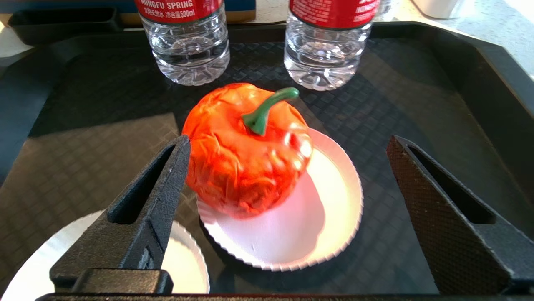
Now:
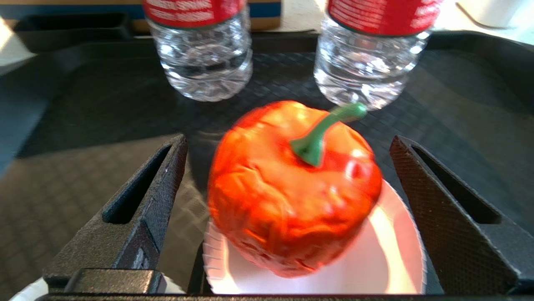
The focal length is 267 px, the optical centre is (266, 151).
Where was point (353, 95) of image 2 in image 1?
[317, 77]
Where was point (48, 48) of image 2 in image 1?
[44, 40]
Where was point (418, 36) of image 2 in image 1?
[362, 28]
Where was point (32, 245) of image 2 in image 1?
[55, 204]
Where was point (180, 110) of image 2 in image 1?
[170, 93]
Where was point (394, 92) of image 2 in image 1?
[349, 74]
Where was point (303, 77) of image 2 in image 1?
[275, 63]
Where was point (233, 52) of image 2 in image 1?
[214, 42]
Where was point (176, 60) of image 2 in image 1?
[163, 50]
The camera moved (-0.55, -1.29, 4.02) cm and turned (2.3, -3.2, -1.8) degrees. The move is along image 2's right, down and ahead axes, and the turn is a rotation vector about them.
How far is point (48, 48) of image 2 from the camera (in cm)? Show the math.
In image 1: (44, 40)
Lens distortion: small
Without the rotation = (44, 40) rotated by (-2.3, 3.2, 1.8) degrees = (74, 50)
Parallax in x = 74 - 48 = 26 px
Pixels from centre = 74 - 266 = -192 px
Depth = (focal length * move right - pixels from centre * move ahead) / parallax = (267 * (-0.55) - (-192) * 4.02) / 26 = (-146.85 - (-771.84)) / 26 = 624.99 / 26 = 24.0 cm
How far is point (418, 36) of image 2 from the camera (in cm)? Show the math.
In image 1: (362, 28)
Lens distortion: small
Without the rotation = (362, 28) rotated by (-2.3, 3.2, 1.8) degrees = (381, 42)
Parallax in x = 381 - 418 = -37 px
Pixels from centre = 381 - 266 = 115 px
Depth = (focal length * move right - pixels from centre * move ahead) / parallax = (267 * (-0.55) - 115 * 4.02) / (-37) = (-146.85 - 462.3) / (-37) = -609.15 / (-37) = 16.5 cm
